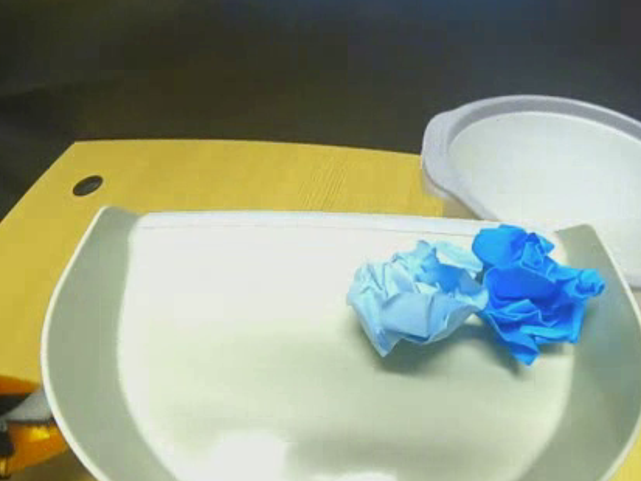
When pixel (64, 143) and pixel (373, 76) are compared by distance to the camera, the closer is pixel (373, 76).
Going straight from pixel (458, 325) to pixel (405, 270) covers 2.9 centimeters.
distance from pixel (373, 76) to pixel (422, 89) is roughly 6.8 centimeters
